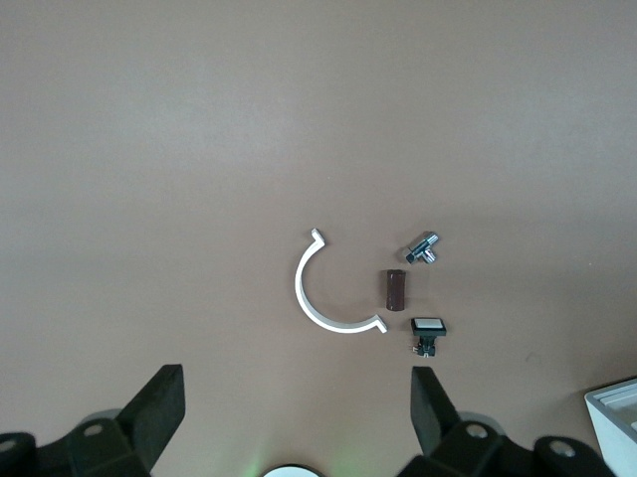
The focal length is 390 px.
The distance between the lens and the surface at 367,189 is 0.59 m.
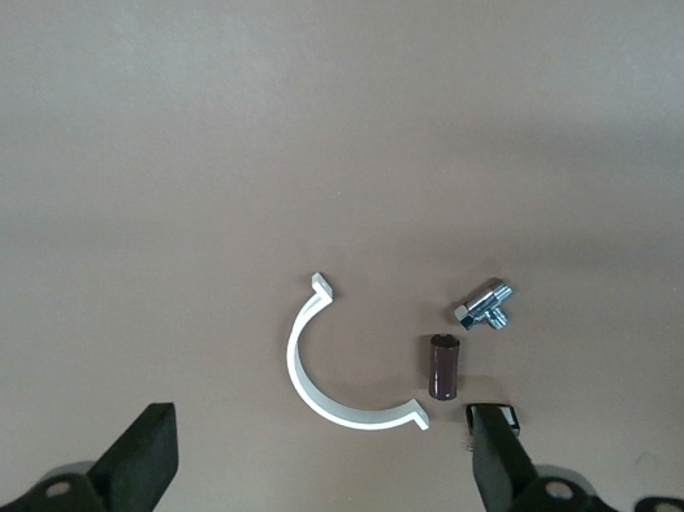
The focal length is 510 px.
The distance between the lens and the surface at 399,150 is 0.46 m.
